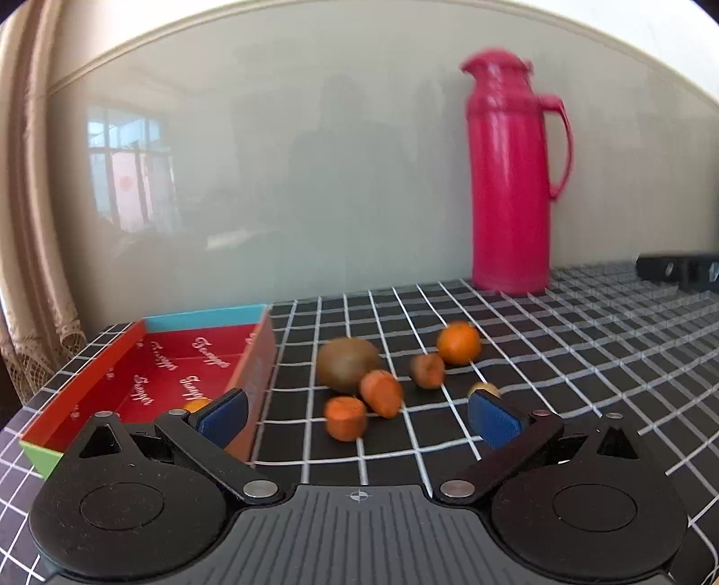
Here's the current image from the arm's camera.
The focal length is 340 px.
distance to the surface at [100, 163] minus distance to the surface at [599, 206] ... -103 mm
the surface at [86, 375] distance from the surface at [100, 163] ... 462 mm
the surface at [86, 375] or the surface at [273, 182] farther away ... the surface at [273, 182]
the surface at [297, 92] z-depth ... 451 mm
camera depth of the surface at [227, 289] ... 551 mm
